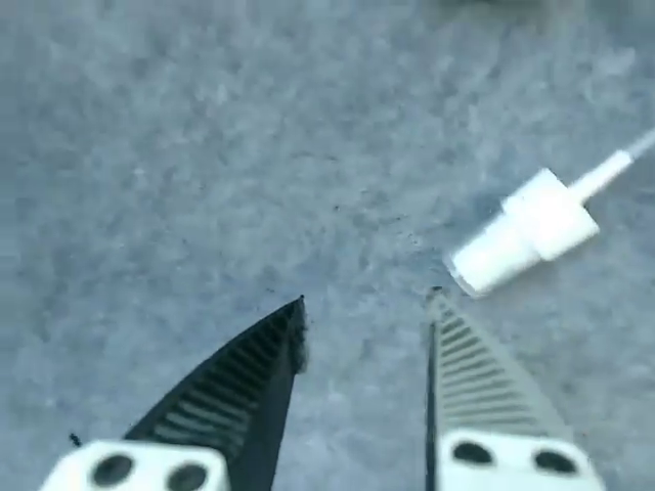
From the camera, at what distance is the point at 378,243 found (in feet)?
0.535

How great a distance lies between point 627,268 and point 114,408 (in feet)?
0.697

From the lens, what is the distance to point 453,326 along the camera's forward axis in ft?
0.369

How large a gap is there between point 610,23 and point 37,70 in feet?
0.603

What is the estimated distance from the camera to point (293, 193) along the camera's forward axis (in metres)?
0.161

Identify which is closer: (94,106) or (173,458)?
(173,458)

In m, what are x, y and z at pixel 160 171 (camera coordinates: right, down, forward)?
(-0.060, -0.027, 0.167)

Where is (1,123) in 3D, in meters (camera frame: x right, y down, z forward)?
(-0.122, -0.045, 0.172)

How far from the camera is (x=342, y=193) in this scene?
159mm

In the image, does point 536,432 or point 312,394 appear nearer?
point 536,432

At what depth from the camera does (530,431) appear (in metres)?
0.079

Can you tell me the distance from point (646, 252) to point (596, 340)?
0.034m

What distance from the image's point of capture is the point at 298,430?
19.6 cm

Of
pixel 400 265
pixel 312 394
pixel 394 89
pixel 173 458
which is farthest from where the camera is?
pixel 312 394

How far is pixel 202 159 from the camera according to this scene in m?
0.163

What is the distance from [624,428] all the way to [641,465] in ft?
0.062

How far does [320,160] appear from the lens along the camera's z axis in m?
0.156

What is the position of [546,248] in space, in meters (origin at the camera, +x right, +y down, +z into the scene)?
(0.065, 0.001, 0.137)

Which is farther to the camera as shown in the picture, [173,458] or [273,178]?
[273,178]

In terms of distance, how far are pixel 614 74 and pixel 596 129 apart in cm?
1.6

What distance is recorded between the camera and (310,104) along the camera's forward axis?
0.150 metres

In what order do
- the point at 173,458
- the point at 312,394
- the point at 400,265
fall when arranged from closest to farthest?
the point at 173,458 → the point at 400,265 → the point at 312,394

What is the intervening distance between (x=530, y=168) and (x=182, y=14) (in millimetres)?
120
